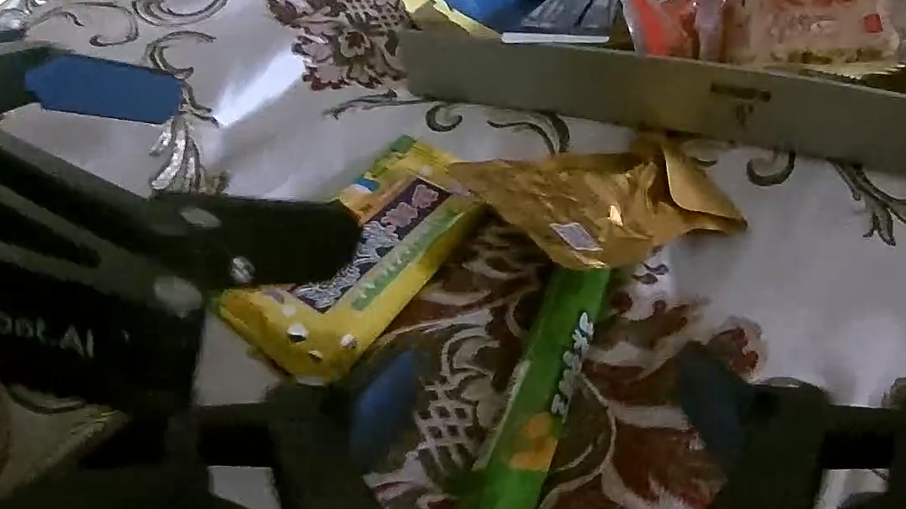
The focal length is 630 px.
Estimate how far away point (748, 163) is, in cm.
24.3
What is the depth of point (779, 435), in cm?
7.5
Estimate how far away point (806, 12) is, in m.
0.265
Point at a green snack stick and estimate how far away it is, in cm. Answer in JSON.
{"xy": [507, 475], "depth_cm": 14.2}
